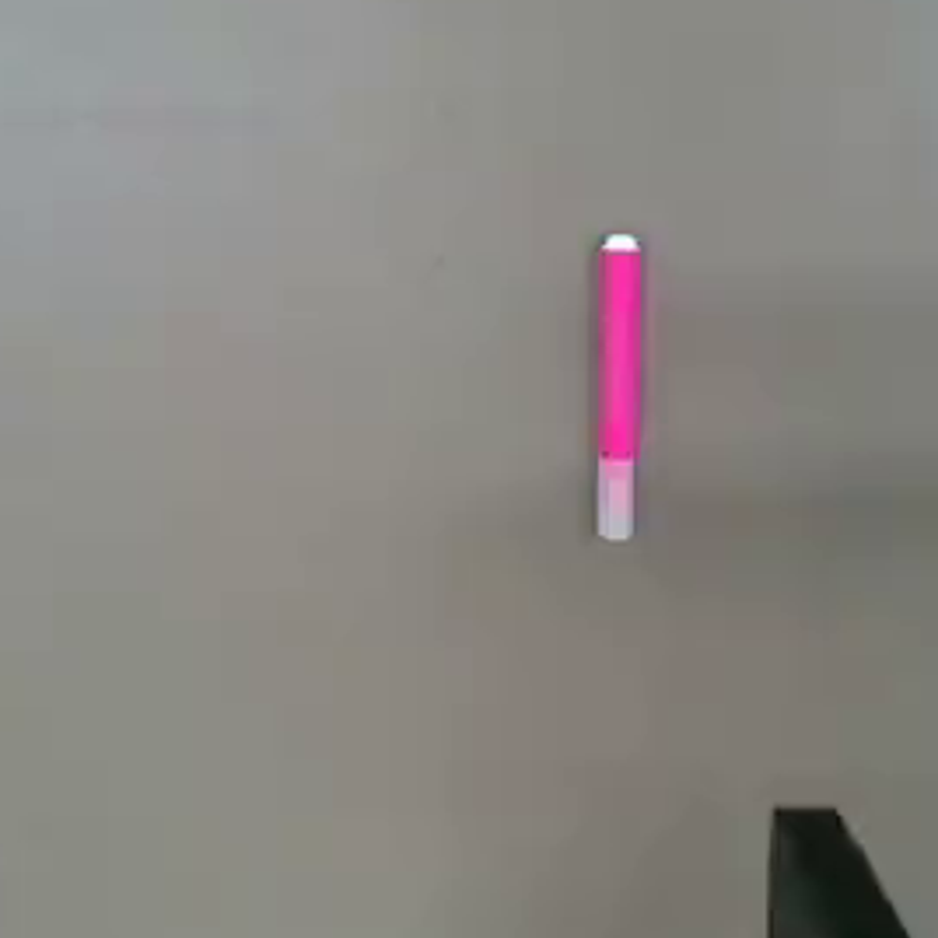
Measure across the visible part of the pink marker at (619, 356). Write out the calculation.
Actual span ≈ 13.3 cm
Endpoints: (615, 540), (623, 236)
Span in the image = √((623 - 615)² + (540 - 236)²) = 304 px
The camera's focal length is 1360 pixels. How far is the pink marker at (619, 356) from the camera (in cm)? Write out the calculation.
Depth = focal length · actual span / span in the image = 1360 · 13.3 / 304 = 59.5 cm
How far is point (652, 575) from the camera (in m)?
0.611
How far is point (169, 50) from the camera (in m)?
0.577
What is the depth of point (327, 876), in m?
0.633
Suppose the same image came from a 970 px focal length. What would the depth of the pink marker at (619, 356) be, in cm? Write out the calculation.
Depth = focal length · actual span / span in the image = 970 · 13.3 / 304 = 42.4 cm
